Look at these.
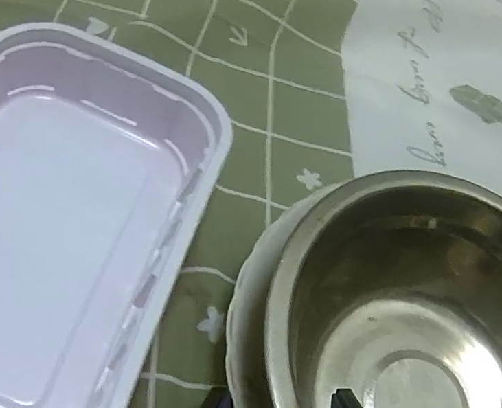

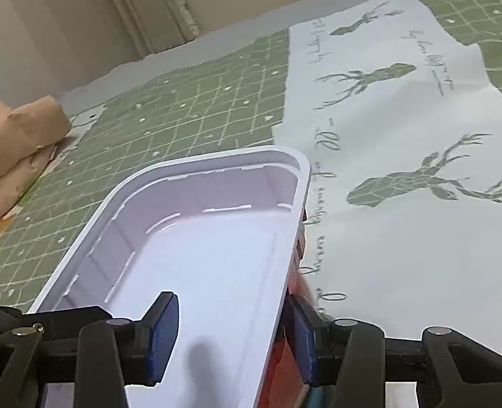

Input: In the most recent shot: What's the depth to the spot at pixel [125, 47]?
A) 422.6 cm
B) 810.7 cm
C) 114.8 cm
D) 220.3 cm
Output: D)
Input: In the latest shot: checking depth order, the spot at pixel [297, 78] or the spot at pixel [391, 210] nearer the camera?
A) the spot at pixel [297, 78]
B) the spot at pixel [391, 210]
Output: B)
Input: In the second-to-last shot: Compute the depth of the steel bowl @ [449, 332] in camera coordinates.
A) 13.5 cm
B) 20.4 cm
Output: B)
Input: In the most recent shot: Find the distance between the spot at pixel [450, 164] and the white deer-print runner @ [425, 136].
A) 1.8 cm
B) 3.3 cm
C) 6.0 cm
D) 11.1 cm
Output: C)
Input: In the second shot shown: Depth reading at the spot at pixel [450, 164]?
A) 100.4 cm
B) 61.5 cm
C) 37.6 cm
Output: C)
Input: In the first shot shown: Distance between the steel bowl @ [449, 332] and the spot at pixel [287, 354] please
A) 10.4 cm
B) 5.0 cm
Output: A)
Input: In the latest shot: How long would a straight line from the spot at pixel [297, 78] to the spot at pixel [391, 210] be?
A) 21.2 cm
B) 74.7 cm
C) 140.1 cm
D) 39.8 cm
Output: D)
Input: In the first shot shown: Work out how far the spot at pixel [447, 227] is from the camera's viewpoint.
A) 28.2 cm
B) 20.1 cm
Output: B)
